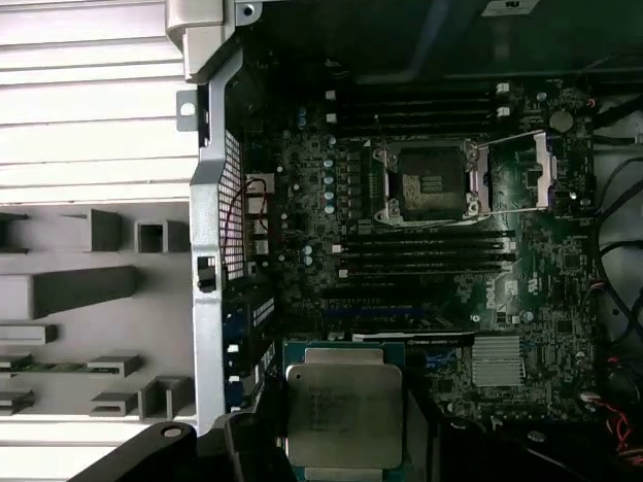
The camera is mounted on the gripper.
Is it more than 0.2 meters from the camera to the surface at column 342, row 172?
Yes.
